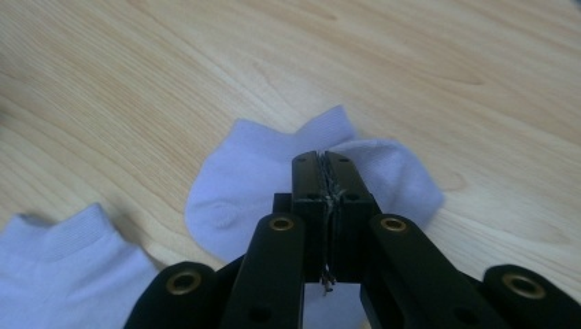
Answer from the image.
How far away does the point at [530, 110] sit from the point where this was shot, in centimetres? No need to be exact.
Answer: The camera sees the point at [530, 110] at a depth of 17 centimetres.
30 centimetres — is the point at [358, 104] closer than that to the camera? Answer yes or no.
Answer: yes
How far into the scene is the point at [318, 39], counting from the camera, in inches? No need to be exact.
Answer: The depth of the point at [318, 39] is 7 inches.
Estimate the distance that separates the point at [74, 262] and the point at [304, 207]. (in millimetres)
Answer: Between the point at [74, 262] and the point at [304, 207], the distance is 131 millimetres.
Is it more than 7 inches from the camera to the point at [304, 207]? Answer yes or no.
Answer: no
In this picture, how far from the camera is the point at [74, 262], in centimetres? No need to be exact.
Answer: From where the picture was taken, the point at [74, 262] is about 14 centimetres away.
